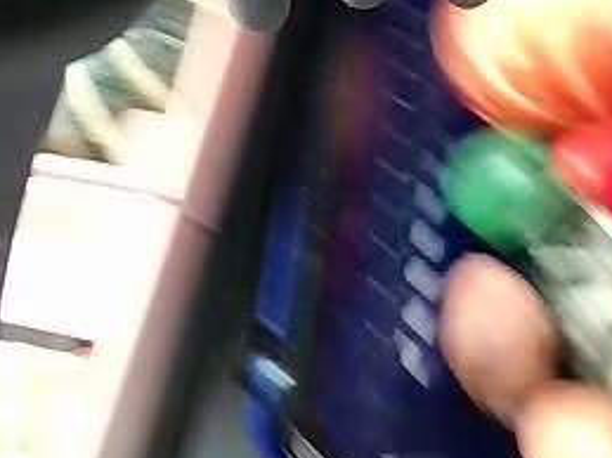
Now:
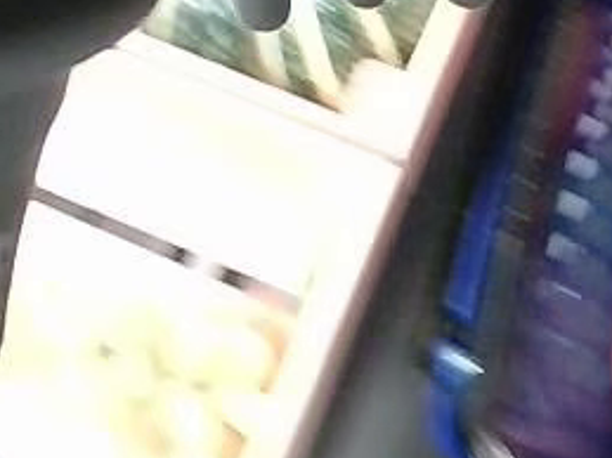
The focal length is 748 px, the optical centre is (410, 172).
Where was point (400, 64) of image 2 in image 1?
[163, 112]
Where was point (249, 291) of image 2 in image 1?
[78, 351]
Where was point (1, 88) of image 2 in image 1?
on the gripper
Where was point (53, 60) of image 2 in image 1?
on the gripper
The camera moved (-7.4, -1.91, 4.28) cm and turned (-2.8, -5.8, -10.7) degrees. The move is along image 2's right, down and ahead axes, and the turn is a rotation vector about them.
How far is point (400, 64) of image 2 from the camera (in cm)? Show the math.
In image 1: (163, 112)
Lens distortion: small
With the camera's turn undone = (163, 112) rotated by (2.8, 5.8, 10.7) degrees = (261, 40)
Disparity in x = 261 - 400 = -139 px
Pixels from centre = 261 - 410 = -149 px
Depth = (focal length × move right - pixels from centre × move ahead) / disparity = (748 × (-7.4) - (-149) × 4.28) / (-139) = (-5535.2 - (-637.72)) / (-139) = -4897.48 / (-139) = 35.2 cm
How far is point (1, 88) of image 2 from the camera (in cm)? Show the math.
In image 1: it moves with the camera, so can't triangulate
Estimated depth ≈ 5.6 cm
